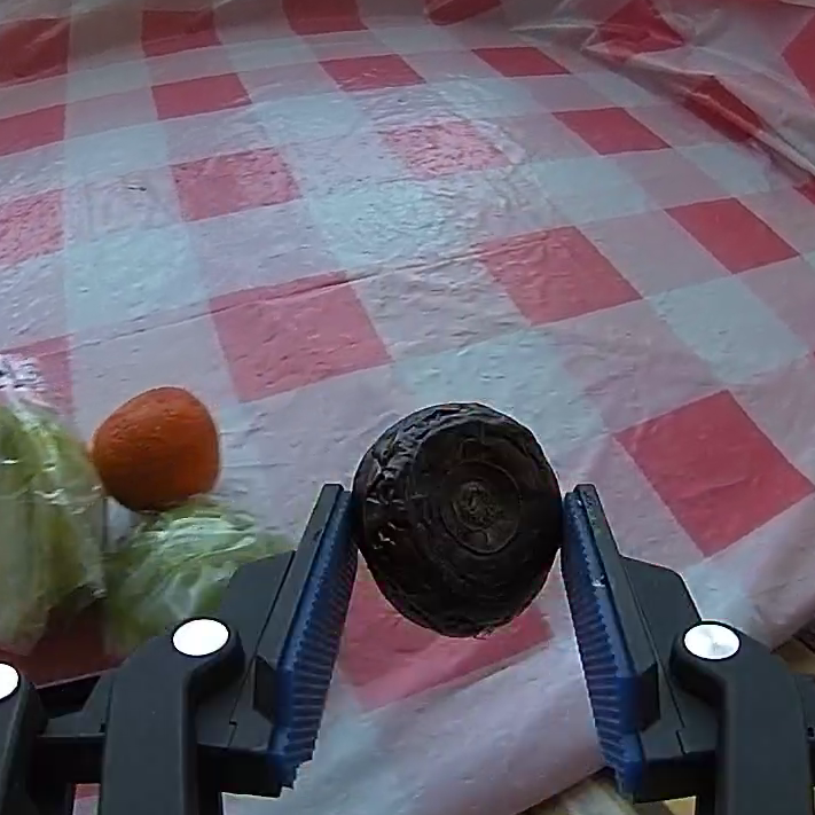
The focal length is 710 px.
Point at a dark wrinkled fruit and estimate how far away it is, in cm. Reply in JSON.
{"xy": [460, 533], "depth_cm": 11.3}
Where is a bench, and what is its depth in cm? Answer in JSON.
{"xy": [253, 170], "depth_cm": 33.1}
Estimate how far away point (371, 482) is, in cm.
11.5
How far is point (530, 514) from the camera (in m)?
0.119
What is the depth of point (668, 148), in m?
0.404
